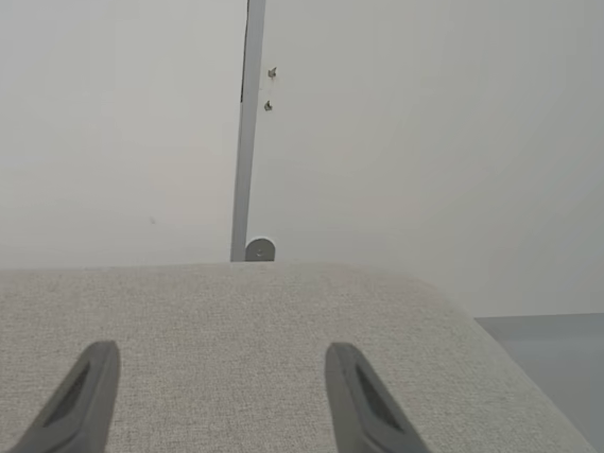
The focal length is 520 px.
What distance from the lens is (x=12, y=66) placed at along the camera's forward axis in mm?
506

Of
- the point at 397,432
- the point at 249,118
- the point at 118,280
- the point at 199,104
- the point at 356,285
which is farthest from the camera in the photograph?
the point at 249,118

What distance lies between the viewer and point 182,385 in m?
0.29

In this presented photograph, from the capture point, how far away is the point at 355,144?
72.8cm

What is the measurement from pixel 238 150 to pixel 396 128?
0.23 m

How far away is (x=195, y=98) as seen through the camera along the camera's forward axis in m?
0.58

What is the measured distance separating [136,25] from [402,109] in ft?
1.16

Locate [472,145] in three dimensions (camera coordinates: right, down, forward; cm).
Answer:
(22.9, -10.6, 78.1)

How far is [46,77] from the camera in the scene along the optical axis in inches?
20.50

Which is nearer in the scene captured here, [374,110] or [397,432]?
[397,432]

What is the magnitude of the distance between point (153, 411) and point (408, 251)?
61.4 cm

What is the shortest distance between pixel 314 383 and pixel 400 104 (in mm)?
489

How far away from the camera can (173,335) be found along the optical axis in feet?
1.10

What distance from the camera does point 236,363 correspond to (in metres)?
0.32

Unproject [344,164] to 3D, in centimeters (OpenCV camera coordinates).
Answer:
(5.4, -8.0, 73.8)

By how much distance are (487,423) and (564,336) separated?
838 mm

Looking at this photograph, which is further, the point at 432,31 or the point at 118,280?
the point at 432,31

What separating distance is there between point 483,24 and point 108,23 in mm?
449

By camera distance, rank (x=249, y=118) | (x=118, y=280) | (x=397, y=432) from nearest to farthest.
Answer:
(x=397, y=432), (x=118, y=280), (x=249, y=118)

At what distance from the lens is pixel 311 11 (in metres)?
0.64

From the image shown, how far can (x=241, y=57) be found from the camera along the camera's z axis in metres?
0.57

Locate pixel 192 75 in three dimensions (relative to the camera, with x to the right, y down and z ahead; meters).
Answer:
(-0.116, -0.158, 0.566)

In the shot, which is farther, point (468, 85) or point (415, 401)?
point (468, 85)
